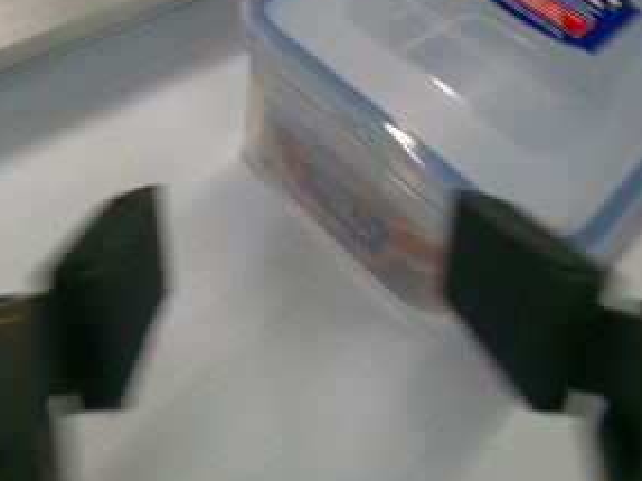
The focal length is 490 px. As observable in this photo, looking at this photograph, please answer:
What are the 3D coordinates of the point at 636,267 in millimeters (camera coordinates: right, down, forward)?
(131, 11, 217)

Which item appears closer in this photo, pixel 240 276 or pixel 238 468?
pixel 238 468

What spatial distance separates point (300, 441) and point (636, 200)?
4.47 inches

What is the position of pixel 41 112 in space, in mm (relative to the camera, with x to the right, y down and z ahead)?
(-115, -52, 187)

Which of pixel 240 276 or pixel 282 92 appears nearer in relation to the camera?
pixel 282 92

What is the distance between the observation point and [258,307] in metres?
0.166

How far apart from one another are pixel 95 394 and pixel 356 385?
10.0cm

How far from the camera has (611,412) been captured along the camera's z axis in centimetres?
7.1

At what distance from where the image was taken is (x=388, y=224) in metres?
0.155

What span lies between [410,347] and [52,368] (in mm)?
128

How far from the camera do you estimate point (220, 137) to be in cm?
20.1

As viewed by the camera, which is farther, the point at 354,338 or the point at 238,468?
the point at 354,338

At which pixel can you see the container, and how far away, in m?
[493,110], 0.140 m

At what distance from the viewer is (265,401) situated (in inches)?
5.91

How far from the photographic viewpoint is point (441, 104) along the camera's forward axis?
138 mm

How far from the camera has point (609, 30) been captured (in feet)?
0.558

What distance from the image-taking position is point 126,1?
0.693ft

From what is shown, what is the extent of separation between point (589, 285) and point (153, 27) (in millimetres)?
222
